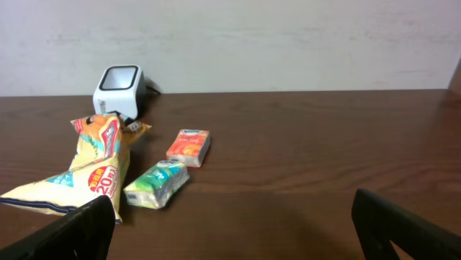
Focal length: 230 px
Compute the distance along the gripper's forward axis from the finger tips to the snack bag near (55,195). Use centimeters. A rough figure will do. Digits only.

13

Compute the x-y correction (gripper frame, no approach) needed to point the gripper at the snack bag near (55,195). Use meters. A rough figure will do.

left: 0.19 and down: 0.10

